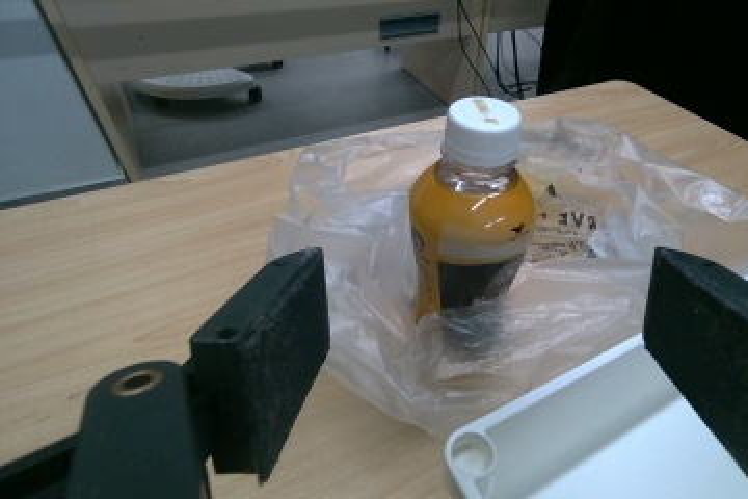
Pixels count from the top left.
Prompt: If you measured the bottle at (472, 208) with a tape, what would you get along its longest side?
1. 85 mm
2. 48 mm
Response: 1. 85 mm

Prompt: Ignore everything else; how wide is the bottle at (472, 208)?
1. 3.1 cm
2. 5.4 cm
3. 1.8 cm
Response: 2. 5.4 cm

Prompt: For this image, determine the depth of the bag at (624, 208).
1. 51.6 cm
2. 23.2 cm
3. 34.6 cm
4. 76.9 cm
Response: 3. 34.6 cm

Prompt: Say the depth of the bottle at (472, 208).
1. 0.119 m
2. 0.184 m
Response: 2. 0.184 m

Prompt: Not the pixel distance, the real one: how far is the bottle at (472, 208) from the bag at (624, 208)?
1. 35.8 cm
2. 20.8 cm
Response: 2. 20.8 cm

